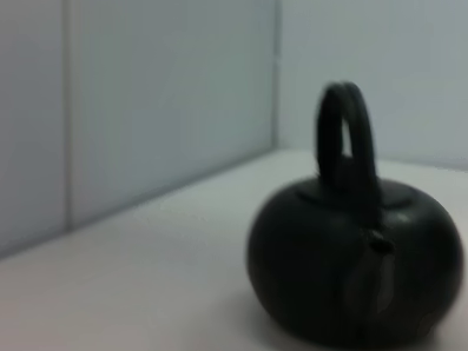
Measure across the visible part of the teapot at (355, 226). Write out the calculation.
Real size ≈ 11.7 cm
Opposite edges: (257, 297), (411, 186)
Size in pixels = √((411 - 257)² + (297 - 186)²) = 190 px
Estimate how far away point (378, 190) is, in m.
0.42
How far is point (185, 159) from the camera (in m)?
0.78
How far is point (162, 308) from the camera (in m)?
0.51
